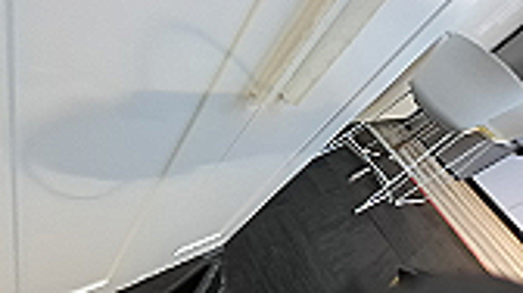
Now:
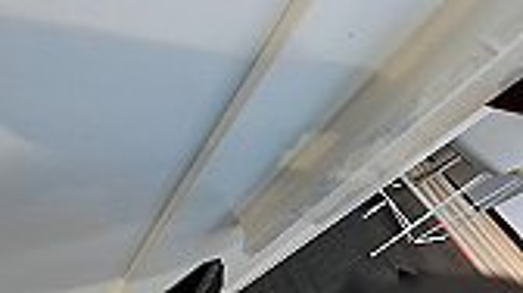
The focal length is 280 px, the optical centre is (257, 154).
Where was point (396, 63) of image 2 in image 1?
out of view
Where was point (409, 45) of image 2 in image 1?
out of view
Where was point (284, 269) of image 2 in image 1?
[279, 219]
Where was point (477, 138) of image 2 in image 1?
[444, 101]
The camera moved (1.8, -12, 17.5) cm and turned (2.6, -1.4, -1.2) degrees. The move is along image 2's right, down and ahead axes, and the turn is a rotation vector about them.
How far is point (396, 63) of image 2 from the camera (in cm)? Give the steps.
Same point in image 1: out of view, so can't triangulate
Depth by eye ≈ 12.3 cm
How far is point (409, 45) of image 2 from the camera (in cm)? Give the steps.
Same point in image 1: out of view, so can't triangulate
Depth by eye ≈ 11.9 cm
